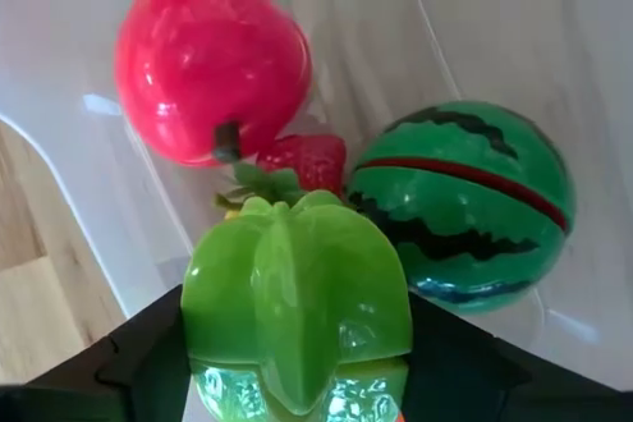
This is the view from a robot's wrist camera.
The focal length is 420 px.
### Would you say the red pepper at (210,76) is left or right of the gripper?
left

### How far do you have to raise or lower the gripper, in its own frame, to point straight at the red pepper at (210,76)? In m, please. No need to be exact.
0.06 m up

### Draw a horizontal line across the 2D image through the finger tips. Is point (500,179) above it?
yes

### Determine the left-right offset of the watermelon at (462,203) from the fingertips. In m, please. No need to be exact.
0.05 m right

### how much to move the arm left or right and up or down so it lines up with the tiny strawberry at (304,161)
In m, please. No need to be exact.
0.00 m right, 0.03 m up

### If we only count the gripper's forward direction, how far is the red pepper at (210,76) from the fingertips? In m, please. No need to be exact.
0.03 m

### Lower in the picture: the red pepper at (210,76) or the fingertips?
the fingertips

